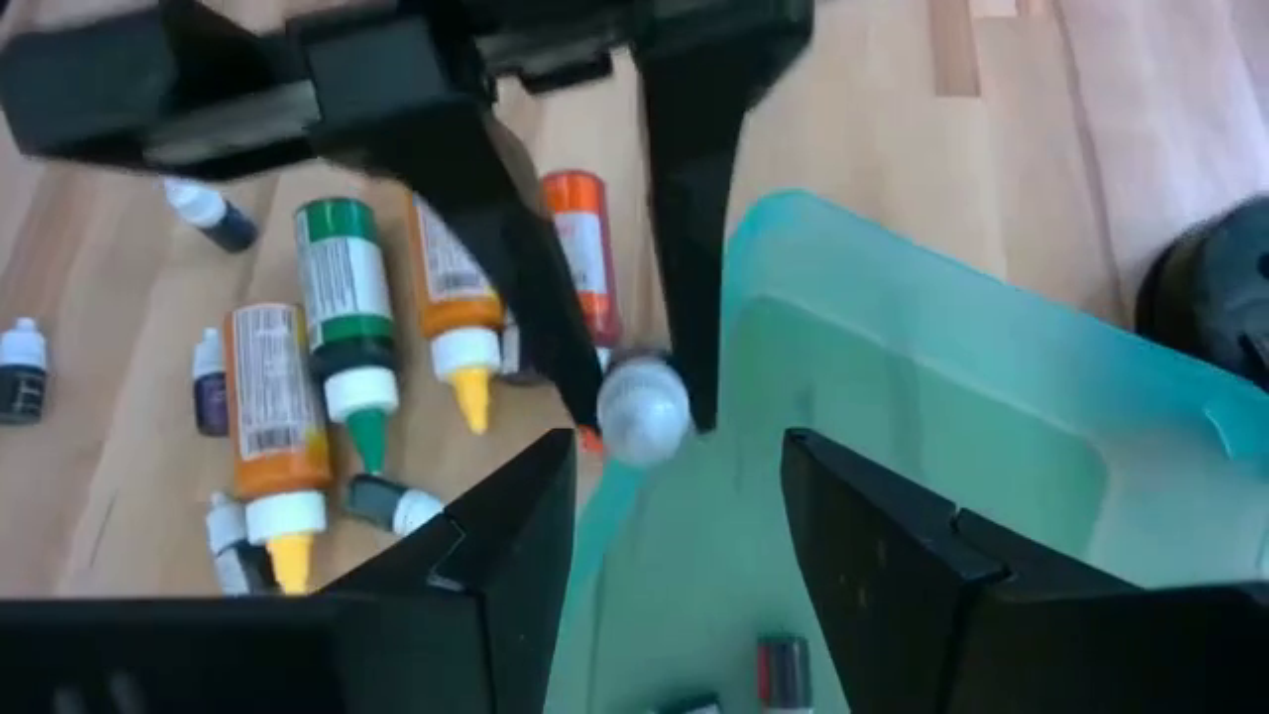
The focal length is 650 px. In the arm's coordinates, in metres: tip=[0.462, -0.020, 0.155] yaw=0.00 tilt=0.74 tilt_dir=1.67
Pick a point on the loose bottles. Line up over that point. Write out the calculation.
Loose bottles: pixel (338, 298)
Where the gripper would land: (692, 551)
Gap right in the picture ≈ -0.144 m
Gap up in the picture ≈ 0.097 m
Picture right, in the arm's axes = (cos(yaw), sin(yaw)) = (cos(0.00), sin(0.00)) = (1.000, 0.000)
Picture up, in the arm's axes = (-sin(yaw), cos(yaw)) = (0.000, 1.000)
Move = gap right * picture right + gap up * picture up = -0.144 * (1.000, 0.000) + 0.097 * (0.000, 1.000) = (-0.144, 0.097) m
Target = tip + move = (0.462, -0.020) + (-0.144, 0.097) = (0.318, 0.077) m
Distance to move = sqrt((-0.144)^2 + 0.097^2) = 0.174 m
Lined up before the move (within 0.02 m)? 0.174 >= 0.02, so no
